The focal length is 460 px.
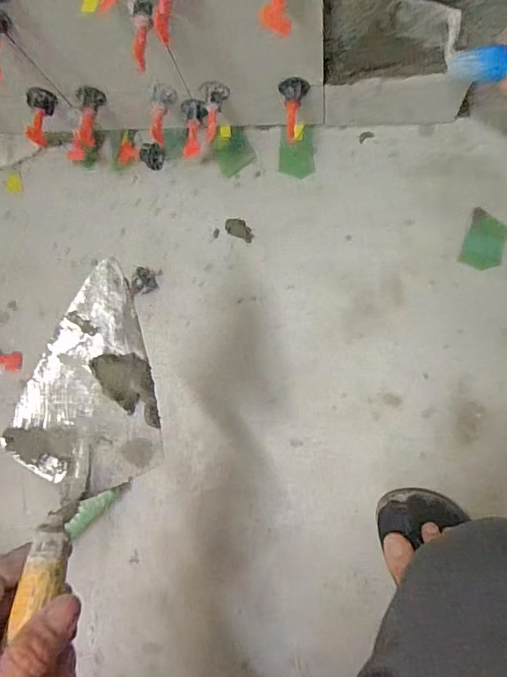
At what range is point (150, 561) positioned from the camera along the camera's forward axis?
21.84 inches

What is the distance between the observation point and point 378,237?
54.2cm

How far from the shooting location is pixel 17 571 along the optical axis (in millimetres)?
268

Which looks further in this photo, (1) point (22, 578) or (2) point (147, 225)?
(2) point (147, 225)

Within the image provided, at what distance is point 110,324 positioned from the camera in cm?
32.4

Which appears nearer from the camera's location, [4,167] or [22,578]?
[22,578]

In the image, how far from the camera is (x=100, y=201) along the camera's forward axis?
609mm

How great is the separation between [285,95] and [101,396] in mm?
369

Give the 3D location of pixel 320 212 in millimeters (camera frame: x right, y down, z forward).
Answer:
(81, -153, 558)

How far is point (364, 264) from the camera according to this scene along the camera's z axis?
54.2cm

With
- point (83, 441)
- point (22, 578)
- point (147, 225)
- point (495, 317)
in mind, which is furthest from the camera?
point (147, 225)

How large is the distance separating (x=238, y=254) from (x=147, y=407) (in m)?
0.30

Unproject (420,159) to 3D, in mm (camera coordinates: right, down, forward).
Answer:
(197, -212, 544)

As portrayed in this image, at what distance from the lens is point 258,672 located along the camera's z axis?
520mm

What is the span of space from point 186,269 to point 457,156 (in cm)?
35.2

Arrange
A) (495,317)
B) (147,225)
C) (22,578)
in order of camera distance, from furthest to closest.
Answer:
1. (147,225)
2. (495,317)
3. (22,578)

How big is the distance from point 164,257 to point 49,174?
0.20 meters

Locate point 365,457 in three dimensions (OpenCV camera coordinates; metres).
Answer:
(0.129, 0.136, 0.527)

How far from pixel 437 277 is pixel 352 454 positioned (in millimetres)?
227

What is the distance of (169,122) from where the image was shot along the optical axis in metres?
0.58

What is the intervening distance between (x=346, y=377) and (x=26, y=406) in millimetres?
344

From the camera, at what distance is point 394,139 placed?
0.55 meters

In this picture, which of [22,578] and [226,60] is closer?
[22,578]
